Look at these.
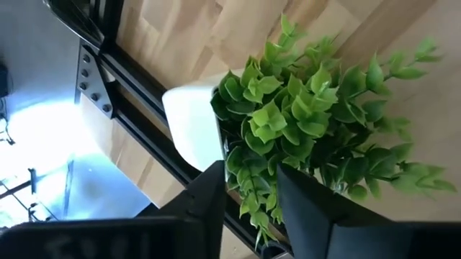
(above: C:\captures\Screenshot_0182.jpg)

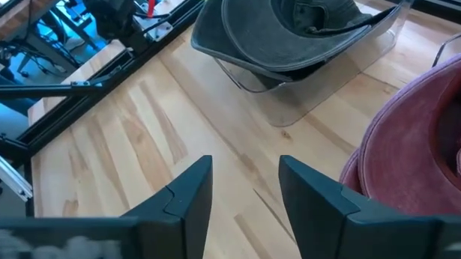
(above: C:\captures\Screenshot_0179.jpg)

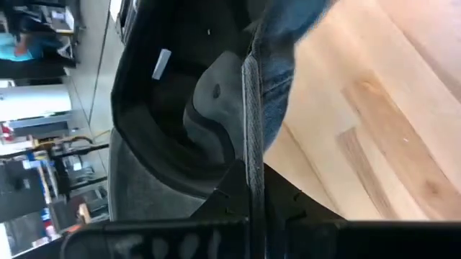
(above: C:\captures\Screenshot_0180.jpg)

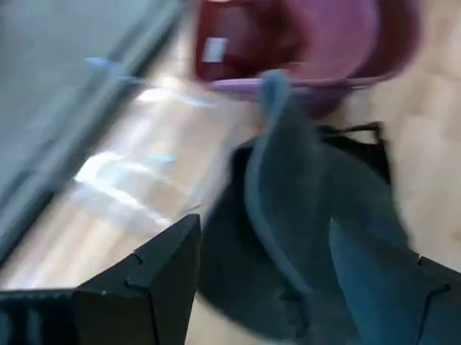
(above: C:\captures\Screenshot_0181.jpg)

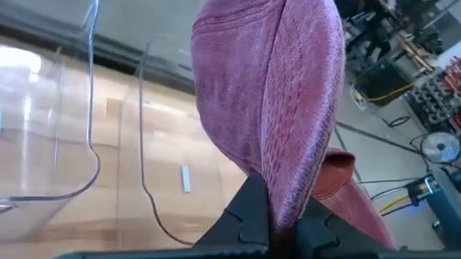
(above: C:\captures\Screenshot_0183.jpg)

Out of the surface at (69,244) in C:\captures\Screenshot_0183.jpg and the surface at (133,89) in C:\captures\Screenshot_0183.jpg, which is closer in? the surface at (69,244) in C:\captures\Screenshot_0183.jpg
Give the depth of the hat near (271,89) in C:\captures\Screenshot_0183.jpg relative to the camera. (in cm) 11 cm
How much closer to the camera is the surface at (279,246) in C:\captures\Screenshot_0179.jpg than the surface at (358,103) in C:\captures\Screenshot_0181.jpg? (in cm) 13 cm
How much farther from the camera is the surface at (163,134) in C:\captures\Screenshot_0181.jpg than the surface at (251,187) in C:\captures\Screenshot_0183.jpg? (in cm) 38 cm
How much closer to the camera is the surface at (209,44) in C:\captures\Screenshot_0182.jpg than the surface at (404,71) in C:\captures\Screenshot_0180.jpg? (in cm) 5 cm
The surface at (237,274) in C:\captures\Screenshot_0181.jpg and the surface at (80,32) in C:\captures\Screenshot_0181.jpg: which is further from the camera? the surface at (80,32) in C:\captures\Screenshot_0181.jpg
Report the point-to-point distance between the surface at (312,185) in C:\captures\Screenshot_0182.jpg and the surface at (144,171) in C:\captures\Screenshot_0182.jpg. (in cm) 30 cm
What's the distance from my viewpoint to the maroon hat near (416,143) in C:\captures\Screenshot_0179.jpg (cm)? 19 cm
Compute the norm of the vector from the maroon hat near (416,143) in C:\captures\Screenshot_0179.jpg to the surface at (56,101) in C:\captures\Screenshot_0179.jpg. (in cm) 72 cm
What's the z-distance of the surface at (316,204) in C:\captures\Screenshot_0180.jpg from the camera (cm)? 7 cm
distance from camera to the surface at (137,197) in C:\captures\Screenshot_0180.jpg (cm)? 18 cm
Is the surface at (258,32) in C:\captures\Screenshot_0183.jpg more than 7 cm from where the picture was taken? yes
